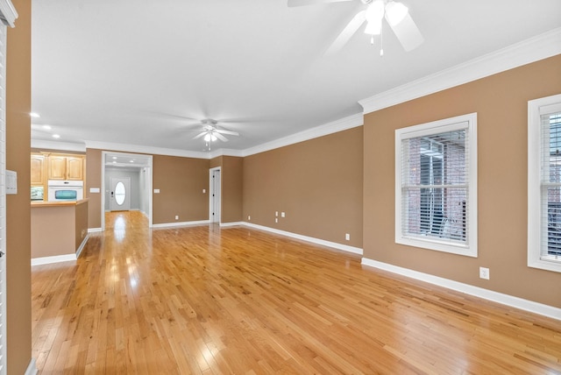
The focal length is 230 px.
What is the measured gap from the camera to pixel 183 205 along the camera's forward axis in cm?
780

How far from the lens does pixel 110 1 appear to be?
5.58 feet

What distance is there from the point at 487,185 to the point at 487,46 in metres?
1.40

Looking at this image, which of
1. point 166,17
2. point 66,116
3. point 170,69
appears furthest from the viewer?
point 66,116

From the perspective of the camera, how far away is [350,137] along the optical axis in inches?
177

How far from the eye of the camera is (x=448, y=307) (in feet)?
7.63

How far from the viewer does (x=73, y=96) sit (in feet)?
11.2

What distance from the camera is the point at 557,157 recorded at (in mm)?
2160

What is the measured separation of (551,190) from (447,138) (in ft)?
3.46

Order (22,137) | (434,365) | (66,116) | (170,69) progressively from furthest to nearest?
1. (66,116)
2. (170,69)
3. (434,365)
4. (22,137)

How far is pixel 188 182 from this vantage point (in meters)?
7.91

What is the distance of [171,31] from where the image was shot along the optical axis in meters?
2.03

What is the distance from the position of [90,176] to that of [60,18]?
231 inches

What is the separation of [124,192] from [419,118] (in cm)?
1392

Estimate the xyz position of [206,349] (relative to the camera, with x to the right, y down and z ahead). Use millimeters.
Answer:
(-554, 1210, 1723)

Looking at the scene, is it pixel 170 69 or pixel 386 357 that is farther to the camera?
pixel 170 69

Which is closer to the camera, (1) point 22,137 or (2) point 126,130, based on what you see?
(1) point 22,137

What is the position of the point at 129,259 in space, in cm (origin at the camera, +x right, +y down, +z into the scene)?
(-259, 124, 394)

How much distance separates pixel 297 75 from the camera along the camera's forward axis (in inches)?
112

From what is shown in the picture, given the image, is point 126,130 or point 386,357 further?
point 126,130

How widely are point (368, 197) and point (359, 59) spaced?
6.56 ft

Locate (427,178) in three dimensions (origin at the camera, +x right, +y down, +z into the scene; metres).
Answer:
(1.95, -0.12, 3.05)

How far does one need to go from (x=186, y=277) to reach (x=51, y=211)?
2.67 meters
